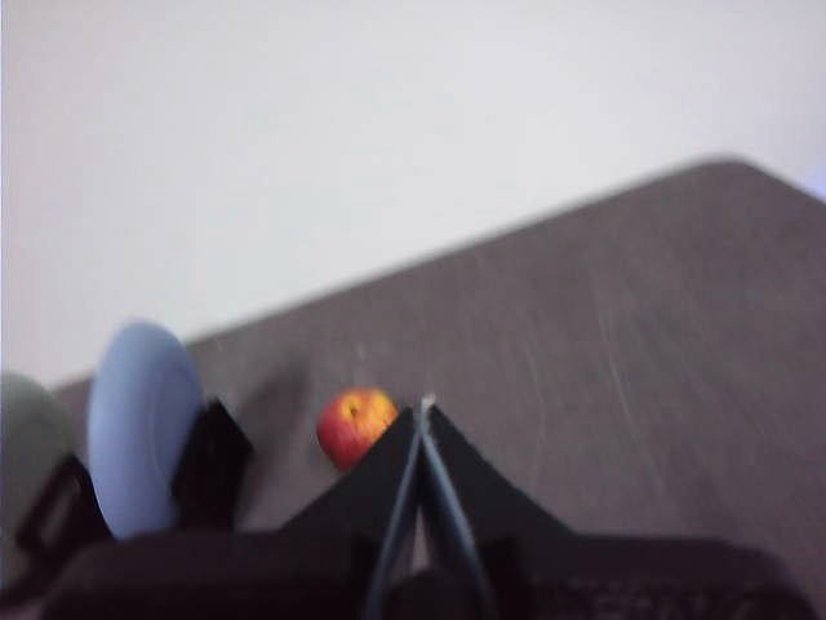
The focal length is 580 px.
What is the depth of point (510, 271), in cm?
73.7
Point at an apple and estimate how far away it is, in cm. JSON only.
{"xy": [355, 424], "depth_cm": 49.1}
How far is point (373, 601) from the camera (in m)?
0.075
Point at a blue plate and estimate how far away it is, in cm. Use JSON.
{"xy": [143, 419], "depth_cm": 44.6}
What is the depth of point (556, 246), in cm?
75.1
